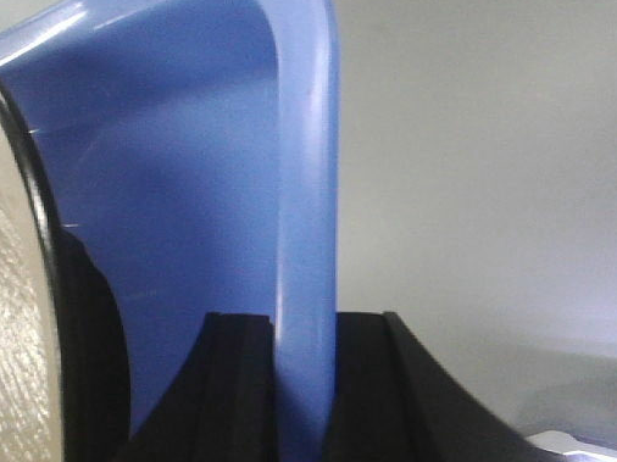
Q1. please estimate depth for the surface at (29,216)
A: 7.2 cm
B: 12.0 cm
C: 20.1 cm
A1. B

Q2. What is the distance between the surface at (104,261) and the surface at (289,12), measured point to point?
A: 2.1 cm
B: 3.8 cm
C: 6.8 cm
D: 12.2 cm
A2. D

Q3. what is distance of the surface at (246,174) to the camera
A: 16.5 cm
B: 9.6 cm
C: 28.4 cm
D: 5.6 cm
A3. A

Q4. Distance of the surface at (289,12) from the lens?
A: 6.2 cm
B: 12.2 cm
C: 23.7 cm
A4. B

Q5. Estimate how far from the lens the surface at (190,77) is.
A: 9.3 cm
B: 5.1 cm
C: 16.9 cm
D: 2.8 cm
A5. C

